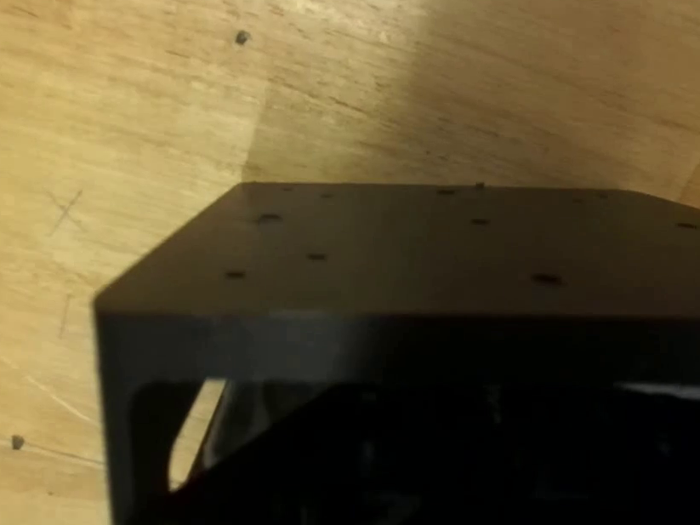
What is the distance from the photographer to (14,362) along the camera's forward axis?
0.230 meters

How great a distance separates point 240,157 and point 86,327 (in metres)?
0.084

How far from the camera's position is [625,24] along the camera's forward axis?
0.202 m

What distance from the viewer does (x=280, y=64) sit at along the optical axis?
20.4 centimetres

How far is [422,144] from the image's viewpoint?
0.691ft

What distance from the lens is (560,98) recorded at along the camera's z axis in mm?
207

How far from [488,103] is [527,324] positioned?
14.4 cm

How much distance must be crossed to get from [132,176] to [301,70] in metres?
0.068

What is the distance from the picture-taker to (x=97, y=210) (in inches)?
8.49

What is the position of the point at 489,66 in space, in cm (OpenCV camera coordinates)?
(4.6, -6.4, 20.5)

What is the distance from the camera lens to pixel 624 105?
0.683 feet

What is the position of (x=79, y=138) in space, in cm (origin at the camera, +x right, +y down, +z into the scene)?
(-9.0, -4.1, 20.9)

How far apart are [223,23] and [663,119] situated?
149 millimetres

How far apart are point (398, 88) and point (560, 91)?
54mm

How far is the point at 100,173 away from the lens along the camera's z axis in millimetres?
212

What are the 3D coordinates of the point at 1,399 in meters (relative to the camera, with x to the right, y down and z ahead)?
(-0.130, 0.051, 0.233)

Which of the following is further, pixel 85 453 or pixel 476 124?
pixel 85 453

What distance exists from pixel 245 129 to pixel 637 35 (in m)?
0.132

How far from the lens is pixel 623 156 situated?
0.212 metres

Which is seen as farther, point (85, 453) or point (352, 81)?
point (85, 453)

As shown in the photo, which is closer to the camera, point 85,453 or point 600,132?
point 600,132
